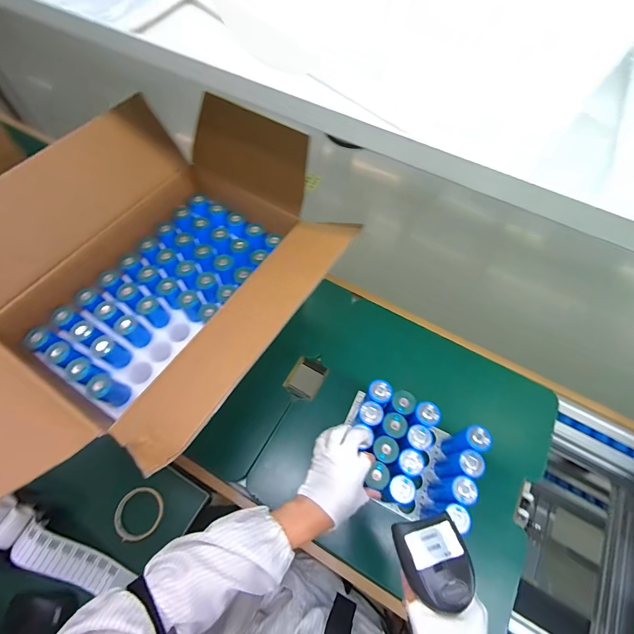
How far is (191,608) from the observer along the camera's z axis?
375mm

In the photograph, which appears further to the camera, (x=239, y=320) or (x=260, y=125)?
(x=260, y=125)

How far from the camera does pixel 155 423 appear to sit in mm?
446

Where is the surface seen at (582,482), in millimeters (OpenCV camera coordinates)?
(801, 499, 1035)

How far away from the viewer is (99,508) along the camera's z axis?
0.638 m

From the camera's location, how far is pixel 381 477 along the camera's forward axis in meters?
0.528

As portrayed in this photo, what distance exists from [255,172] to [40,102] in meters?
0.910

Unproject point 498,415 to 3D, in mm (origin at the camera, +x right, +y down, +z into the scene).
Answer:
(377, 205, 714)

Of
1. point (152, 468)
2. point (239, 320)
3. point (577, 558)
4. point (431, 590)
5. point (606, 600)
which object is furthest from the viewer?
point (577, 558)

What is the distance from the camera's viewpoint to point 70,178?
60.9 centimetres

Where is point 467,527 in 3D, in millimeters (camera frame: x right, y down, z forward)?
(218, 305, 500)

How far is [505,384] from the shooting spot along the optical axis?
733 mm

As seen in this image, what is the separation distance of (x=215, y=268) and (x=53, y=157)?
0.313 m

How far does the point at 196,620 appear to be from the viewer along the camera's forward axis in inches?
14.80

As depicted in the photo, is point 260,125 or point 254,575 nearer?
point 254,575

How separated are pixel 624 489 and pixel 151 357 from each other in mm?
1090

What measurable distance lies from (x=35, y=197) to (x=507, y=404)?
962 mm

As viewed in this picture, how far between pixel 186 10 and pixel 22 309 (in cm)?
53.6

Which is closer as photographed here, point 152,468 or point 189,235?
point 152,468

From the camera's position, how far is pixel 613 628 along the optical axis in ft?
2.219

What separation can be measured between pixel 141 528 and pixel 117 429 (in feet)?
1.006

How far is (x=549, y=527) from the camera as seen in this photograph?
106.9 cm

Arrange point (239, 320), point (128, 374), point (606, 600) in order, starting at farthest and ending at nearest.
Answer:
point (606, 600) > point (128, 374) > point (239, 320)
